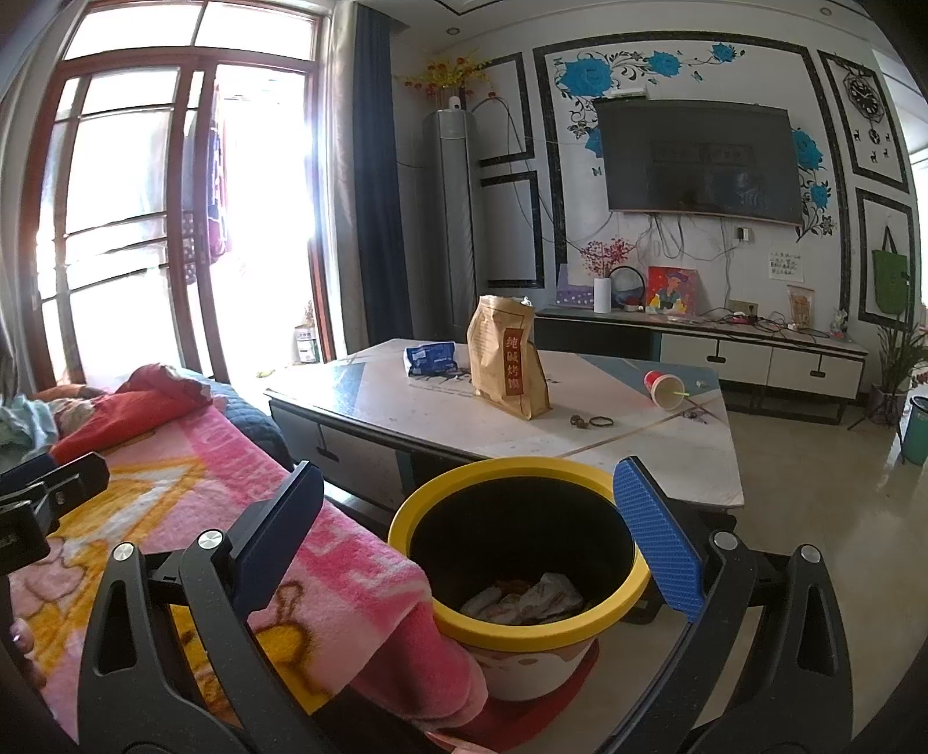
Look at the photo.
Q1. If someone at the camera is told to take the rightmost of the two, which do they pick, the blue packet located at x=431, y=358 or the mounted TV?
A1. The mounted TV.

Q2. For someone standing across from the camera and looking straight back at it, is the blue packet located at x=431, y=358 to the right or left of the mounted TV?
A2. Right.

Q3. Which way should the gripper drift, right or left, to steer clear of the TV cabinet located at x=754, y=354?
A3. Left.

